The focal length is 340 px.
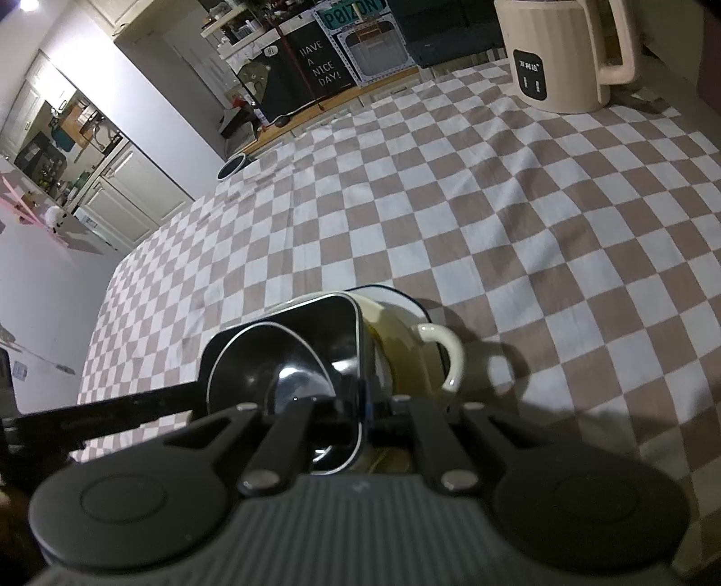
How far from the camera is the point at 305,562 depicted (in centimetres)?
3.7

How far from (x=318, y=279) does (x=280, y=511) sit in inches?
12.33

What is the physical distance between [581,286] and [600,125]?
0.766 feet

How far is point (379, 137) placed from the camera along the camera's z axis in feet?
1.432

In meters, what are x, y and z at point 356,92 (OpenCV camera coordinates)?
(-0.021, -1.262, 1.697)

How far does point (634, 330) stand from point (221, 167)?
7.753ft

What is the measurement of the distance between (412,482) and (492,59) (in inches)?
69.17

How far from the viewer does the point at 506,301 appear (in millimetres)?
248

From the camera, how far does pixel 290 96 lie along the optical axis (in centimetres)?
174.2

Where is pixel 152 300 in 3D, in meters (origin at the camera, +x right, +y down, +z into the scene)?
(-0.375, -0.010, 0.523)

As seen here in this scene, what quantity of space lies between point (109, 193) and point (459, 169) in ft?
8.951

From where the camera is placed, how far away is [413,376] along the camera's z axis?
184mm

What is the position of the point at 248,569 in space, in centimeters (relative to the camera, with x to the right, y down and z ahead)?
(-1.6, 3.7, 3.4)

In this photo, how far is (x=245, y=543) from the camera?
0.039 m

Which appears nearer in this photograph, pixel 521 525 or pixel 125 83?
pixel 521 525

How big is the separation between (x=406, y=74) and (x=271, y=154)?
5.093ft

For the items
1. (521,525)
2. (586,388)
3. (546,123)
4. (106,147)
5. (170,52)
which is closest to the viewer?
(521,525)

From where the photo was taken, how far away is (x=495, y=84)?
0.389 m

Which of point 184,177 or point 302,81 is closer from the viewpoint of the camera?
point 302,81

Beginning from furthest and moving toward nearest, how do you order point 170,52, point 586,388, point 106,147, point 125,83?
point 106,147 > point 170,52 > point 125,83 > point 586,388

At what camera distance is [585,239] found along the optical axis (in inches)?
9.30

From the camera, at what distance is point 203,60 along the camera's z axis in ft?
5.546

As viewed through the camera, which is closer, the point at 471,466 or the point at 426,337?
the point at 471,466
